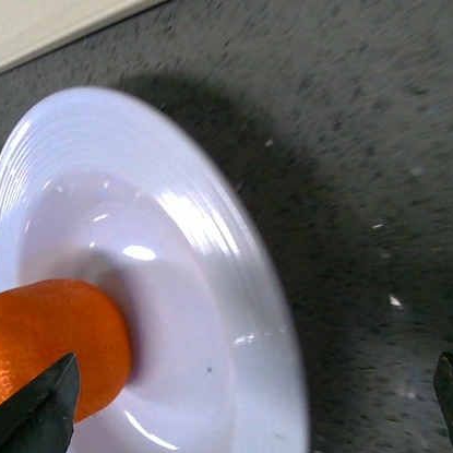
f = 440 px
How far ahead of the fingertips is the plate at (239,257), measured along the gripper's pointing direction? 3.8 cm
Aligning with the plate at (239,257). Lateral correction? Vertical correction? left by 0.0 cm, up by 0.8 cm
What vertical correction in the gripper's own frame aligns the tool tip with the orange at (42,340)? down by 4.7 cm
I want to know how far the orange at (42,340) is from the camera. 18.0 cm
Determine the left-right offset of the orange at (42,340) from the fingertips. left by 7.9 cm
